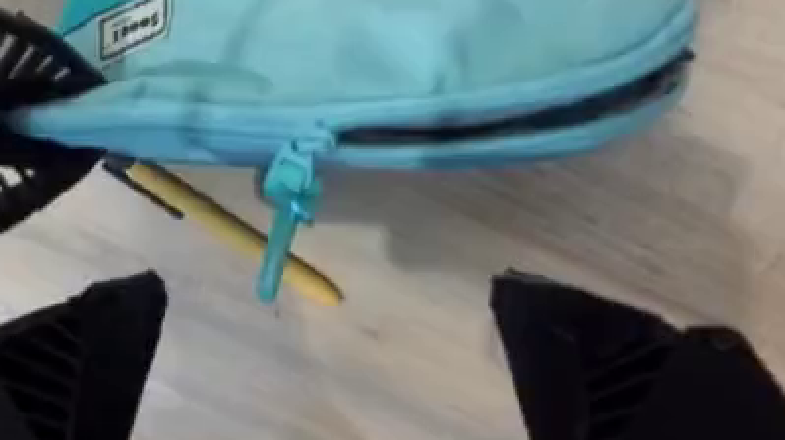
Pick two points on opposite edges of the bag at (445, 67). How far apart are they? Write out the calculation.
Physical span ≈ 19.3 cm
Opposite edges: (52, 140), (696, 21)
Span in pixels = √((696 - 52)² + (140 - 21)²) = 655 px
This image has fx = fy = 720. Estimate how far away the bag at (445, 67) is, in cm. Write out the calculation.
Distance from the camera = focal length × physical span / span in pixels = 720 × 19.3 / 655 = 21.2 cm
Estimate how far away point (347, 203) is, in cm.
31.8
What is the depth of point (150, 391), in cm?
39.1
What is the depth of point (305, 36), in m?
0.211
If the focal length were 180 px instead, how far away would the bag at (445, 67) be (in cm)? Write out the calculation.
Distance from the camera = focal length × physical span / span in pixels = 180 × 19.3 / 655 = 5.3 cm
